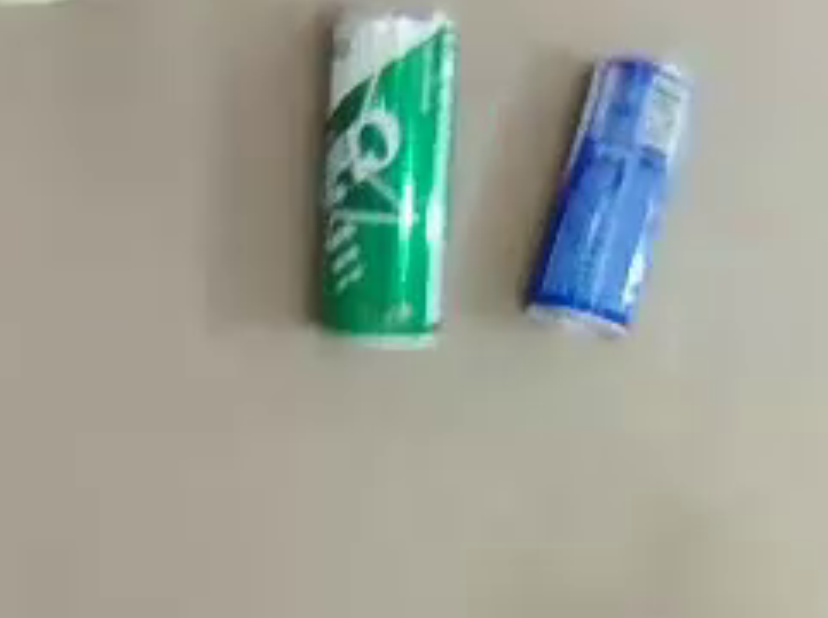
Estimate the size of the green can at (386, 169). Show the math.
Actual size ~ 13.2 cm
Endpoints: (377, 340), (395, 15)
Size in the image = sqrt((395 - 377)**2 + (340 - 15)**2) = 325 px
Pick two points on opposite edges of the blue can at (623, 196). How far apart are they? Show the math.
Actual size ~ 5.1 cm
Endpoints: (565, 179), (664, 208)
Size in the image = sqrt((664 - 565)**2 + (208 - 179)**2) = 103 px
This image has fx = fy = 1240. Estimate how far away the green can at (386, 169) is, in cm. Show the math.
Depth = focal length * actual size / size in the image = 1240 * 13.2 / 325 = 50.4 cm
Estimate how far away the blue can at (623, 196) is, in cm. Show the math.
Depth = focal length * actual size / size in the image = 1240 * 5.1 / 103 = 61.4 cm
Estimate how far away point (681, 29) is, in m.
0.642
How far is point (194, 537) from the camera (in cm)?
51.4
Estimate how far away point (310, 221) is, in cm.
51.7
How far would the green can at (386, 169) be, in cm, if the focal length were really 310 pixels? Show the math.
Depth = focal length * actual size / size in the image = 310 * 13.2 / 325 = 12.6 cm
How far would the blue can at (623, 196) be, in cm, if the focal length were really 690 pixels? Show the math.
Depth = focal length * actual size / size in the image = 690 * 5.1 / 103 = 34.2 cm
